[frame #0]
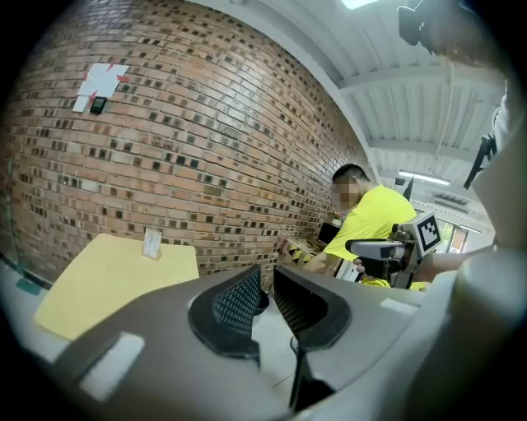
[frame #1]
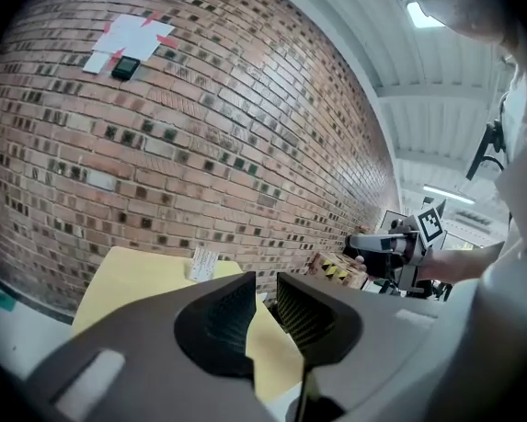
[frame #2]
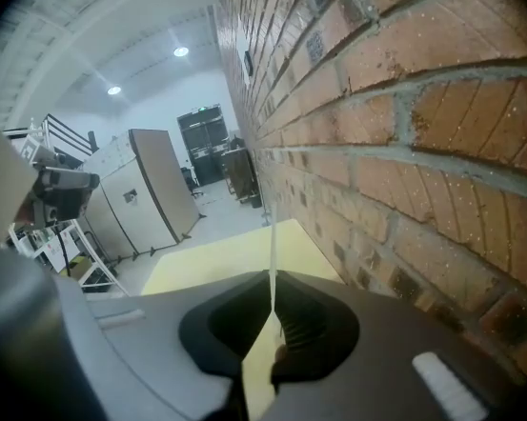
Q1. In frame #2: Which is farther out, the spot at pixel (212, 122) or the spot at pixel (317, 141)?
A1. the spot at pixel (212, 122)

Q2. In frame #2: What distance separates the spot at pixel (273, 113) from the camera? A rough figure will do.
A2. 40 cm

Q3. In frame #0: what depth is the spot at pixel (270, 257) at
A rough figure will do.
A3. 113 cm

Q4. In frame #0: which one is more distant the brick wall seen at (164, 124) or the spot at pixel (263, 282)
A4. the spot at pixel (263, 282)

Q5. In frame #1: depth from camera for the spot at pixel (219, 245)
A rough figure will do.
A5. 67 cm

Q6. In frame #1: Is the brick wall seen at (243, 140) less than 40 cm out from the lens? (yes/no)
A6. no

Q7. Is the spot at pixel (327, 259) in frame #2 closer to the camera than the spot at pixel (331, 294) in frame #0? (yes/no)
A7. no

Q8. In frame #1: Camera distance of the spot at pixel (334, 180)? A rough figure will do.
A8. 100 cm

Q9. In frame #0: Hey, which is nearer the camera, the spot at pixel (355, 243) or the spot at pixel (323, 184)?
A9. the spot at pixel (355, 243)

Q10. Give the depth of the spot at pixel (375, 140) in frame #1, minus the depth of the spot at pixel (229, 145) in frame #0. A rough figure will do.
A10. 56 cm

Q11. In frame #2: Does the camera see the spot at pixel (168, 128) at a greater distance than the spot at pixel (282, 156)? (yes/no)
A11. yes

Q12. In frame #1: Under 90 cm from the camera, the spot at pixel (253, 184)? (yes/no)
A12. yes

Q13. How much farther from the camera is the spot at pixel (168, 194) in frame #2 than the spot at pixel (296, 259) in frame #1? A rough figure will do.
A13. 106 cm

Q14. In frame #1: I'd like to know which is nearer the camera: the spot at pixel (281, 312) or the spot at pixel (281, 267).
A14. the spot at pixel (281, 312)

